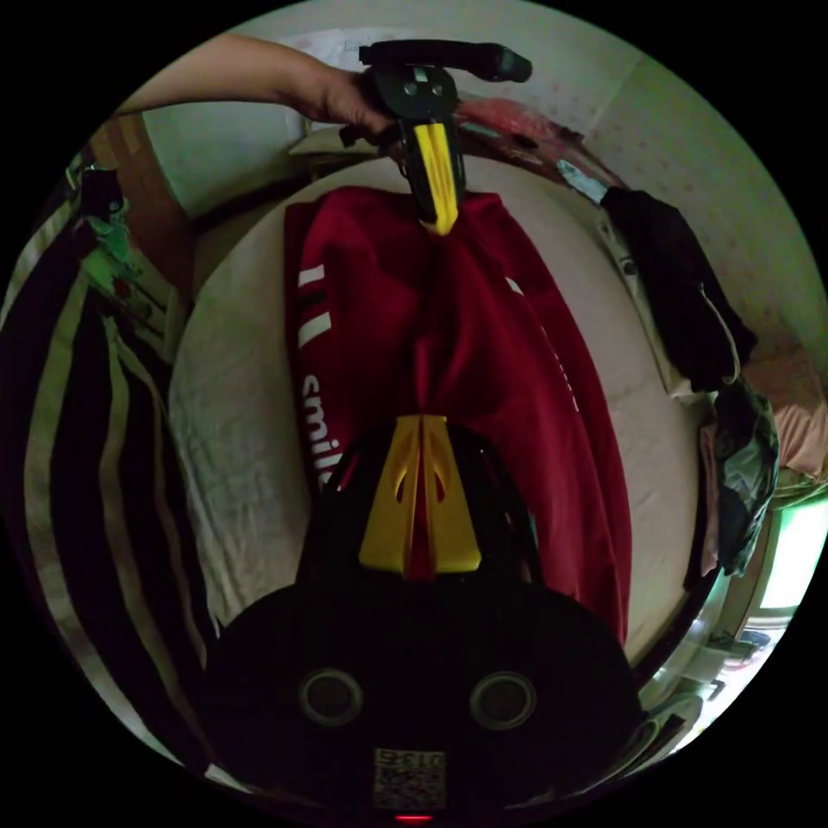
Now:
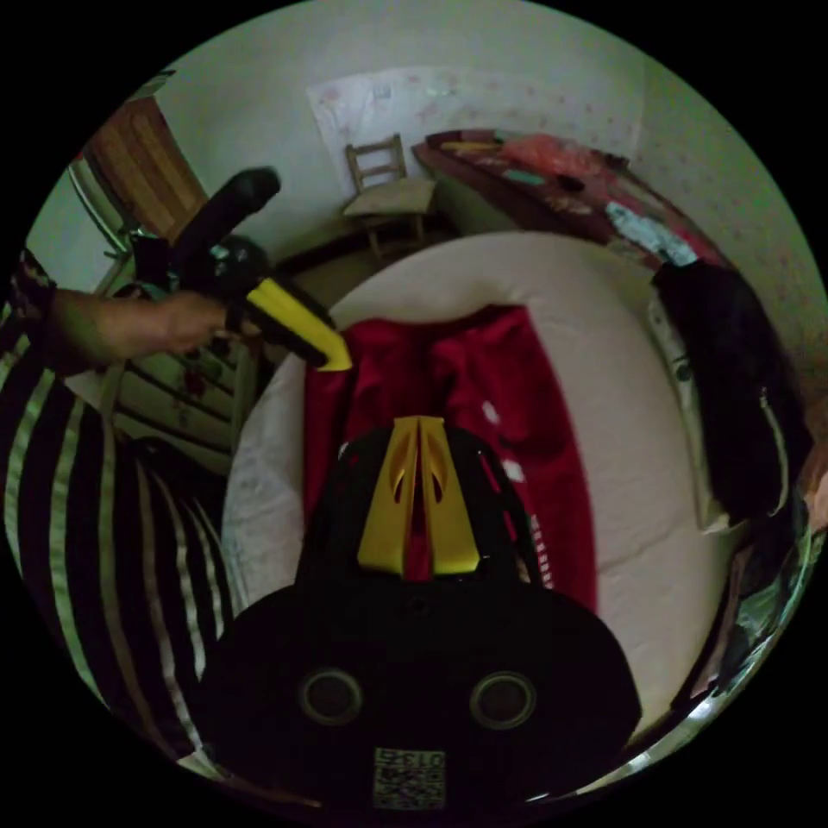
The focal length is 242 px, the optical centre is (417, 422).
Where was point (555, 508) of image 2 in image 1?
[553, 334]
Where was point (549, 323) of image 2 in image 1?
[516, 213]
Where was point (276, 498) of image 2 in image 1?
[244, 340]
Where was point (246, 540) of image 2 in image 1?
[197, 408]
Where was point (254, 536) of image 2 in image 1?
[210, 397]
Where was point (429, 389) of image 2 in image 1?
[423, 231]
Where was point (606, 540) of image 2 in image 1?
[598, 376]
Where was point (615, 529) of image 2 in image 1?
[602, 368]
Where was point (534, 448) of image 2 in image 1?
[524, 285]
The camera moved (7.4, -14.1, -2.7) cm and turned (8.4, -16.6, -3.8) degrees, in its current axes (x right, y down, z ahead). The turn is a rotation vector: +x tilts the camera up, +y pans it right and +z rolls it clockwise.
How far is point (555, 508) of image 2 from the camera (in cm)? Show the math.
Same point in image 1: (553, 334)
Lens distortion: too large to triangulate
Estimated depth ≈ 21.6 cm
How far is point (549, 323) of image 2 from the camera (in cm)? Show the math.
Same point in image 1: (516, 213)
Lens distortion: too large to triangulate
Estimated depth ≈ 29.8 cm
